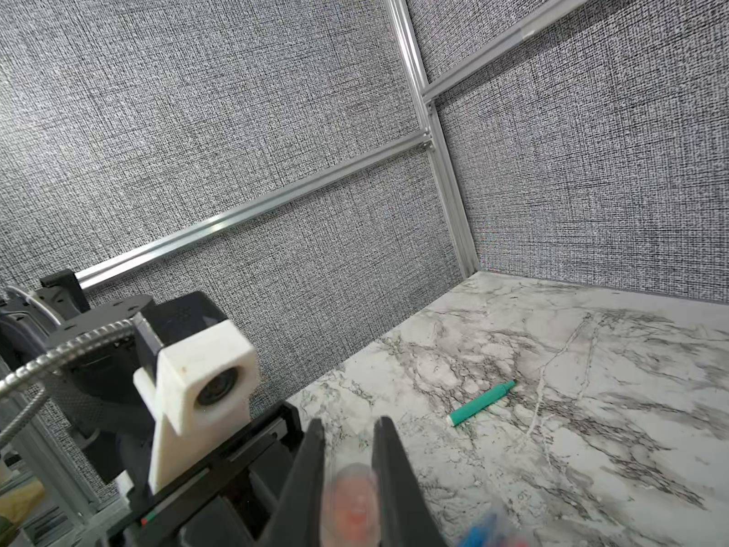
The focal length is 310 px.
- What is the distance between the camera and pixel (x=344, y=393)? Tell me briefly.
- In camera coordinates, pixel (x=344, y=393) has a depth of 61.4 centimetres.
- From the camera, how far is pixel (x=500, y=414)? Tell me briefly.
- Relative to the camera, pixel (x=500, y=414) sits at a depth of 43.9 centimetres.
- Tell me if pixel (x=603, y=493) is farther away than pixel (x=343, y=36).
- no
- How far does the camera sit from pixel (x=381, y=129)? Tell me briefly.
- The estimated depth of pixel (x=381, y=129) from the camera is 78.6 centimetres.
